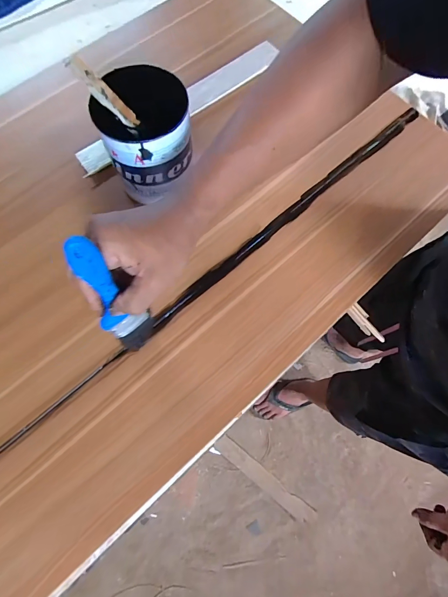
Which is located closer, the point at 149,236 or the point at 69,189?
the point at 149,236

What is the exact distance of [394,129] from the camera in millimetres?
529

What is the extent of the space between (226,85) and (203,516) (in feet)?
4.46

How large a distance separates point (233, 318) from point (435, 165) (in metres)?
0.40

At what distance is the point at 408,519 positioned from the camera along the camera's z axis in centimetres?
132.2

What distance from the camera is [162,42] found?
1.943ft

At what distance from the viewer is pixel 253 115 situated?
30.3 centimetres

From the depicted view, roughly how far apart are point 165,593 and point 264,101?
1570mm

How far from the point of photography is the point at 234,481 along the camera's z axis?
1.28 meters

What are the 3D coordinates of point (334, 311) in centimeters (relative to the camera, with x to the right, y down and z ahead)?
(14.7, 1.7, 43.3)

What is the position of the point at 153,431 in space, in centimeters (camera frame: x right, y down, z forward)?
(-8.3, 15.6, 38.3)

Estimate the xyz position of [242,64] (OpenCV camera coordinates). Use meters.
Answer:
(0.031, -0.400, 0.558)

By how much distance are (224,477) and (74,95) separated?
1295 millimetres

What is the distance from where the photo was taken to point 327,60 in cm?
26.8

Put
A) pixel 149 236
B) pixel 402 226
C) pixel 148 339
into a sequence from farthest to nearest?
1. pixel 402 226
2. pixel 148 339
3. pixel 149 236

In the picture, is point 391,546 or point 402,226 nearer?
point 402,226

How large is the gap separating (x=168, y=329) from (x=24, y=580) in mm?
299

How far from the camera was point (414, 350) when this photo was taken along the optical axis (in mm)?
428

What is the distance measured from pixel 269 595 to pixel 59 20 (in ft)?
6.10

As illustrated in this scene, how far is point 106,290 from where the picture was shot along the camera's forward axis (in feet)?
0.95

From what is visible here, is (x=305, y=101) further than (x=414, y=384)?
No

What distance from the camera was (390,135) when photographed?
52.6 cm

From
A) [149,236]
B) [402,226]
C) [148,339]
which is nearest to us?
[149,236]
